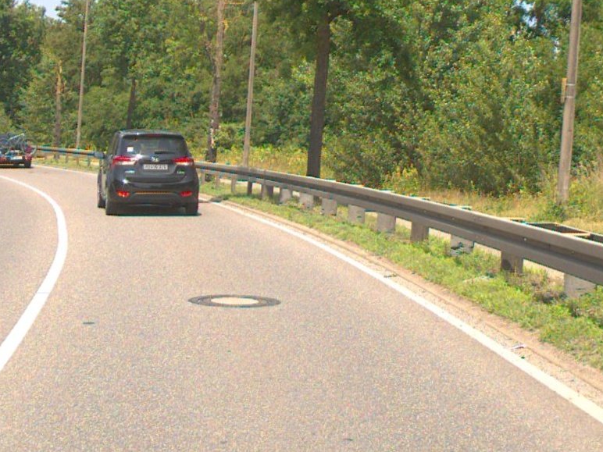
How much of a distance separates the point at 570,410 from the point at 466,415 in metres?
0.63

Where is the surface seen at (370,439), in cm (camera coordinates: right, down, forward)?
(35, 104, 654)

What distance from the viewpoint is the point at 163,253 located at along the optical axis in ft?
53.0

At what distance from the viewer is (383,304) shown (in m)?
11.6

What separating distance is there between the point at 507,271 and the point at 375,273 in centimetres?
199

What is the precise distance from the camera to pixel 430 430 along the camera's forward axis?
21.9ft

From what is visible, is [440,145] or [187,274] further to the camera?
[440,145]

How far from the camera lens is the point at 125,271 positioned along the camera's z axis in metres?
14.0

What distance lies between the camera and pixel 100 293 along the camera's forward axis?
12.2m

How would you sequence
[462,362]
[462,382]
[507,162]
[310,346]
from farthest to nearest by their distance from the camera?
[507,162], [310,346], [462,362], [462,382]

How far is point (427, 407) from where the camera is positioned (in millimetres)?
7211

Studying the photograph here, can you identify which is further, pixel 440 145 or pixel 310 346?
pixel 440 145

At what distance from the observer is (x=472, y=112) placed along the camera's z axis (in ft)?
107

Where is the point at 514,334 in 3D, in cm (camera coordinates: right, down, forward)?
(162, 79, 974)

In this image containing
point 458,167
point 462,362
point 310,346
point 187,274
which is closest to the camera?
point 462,362

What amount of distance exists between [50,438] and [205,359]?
219cm

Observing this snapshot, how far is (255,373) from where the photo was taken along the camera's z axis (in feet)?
26.8

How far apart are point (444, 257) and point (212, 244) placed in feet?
14.5

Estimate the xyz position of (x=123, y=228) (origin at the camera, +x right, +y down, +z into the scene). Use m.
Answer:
(-2.87, 0.03, 20.27)

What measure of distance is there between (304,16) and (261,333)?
15988 millimetres

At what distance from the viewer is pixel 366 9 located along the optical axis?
80.6ft

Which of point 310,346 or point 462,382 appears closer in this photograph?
point 462,382

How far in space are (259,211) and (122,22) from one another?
25495 mm
